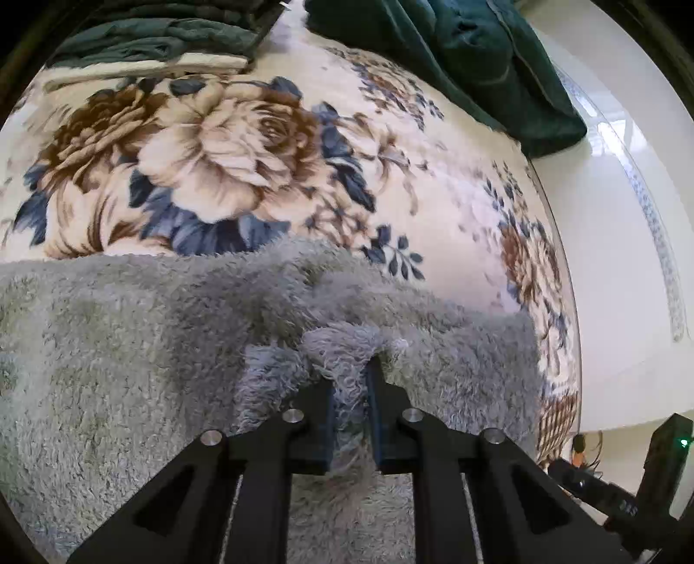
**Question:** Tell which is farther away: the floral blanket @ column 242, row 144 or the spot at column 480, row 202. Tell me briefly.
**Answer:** I'd go with the spot at column 480, row 202.

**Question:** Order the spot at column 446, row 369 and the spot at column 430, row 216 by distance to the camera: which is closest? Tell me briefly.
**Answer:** The spot at column 446, row 369 is nearer the lens.

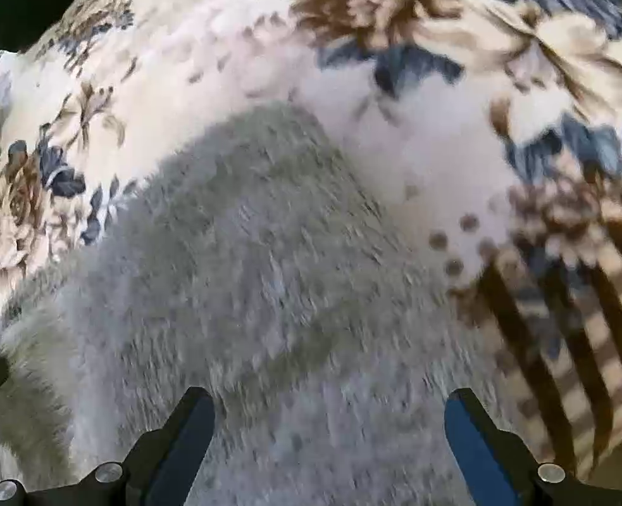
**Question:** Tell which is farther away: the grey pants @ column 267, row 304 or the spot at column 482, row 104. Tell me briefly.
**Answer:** I'd go with the spot at column 482, row 104.

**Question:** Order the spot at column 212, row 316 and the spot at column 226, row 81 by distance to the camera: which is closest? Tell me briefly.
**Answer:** The spot at column 212, row 316 is nearer the lens.

